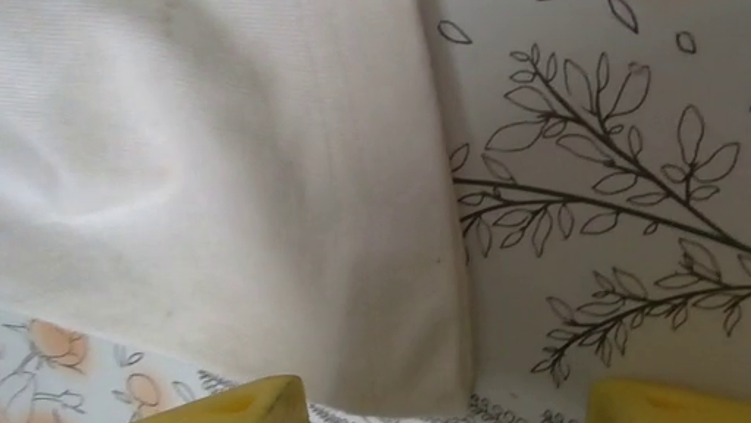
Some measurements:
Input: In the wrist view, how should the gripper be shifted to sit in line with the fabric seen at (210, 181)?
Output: 0.044 m left; 0.027 m up
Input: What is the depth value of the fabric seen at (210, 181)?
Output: 0.106 m
